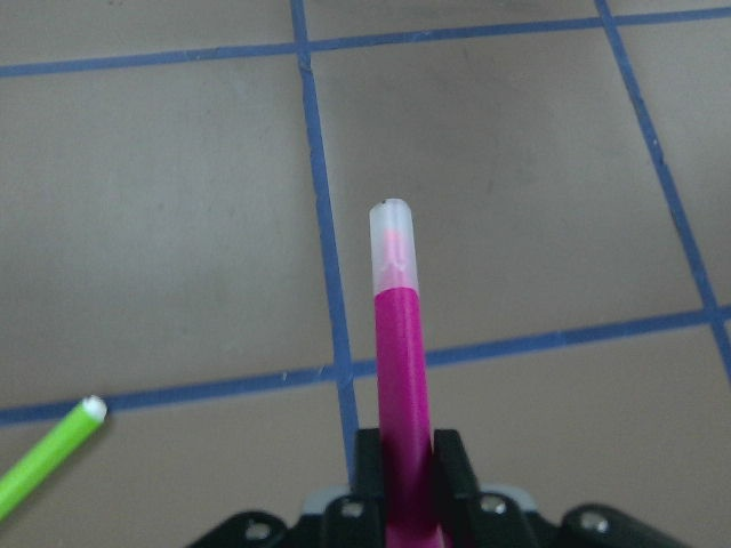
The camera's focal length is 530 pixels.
Distance from pixel 237,231 to pixel 87,246? Give it in mm.
Roughly 94 mm
How far from the camera would you say pixel 237,231 is? Give it in mm.
Roughly 342 mm
Measured from the camera, is pixel 142,33 farther than pixel 474,327?
Yes
nearer the camera? pixel 595,47 or pixel 87,246
Pixel 87,246
please estimate depth for pixel 714,379
Give it in mm.
Roughly 324 mm
Check: pixel 384,337 nearer than 300 mm to camera?
Yes
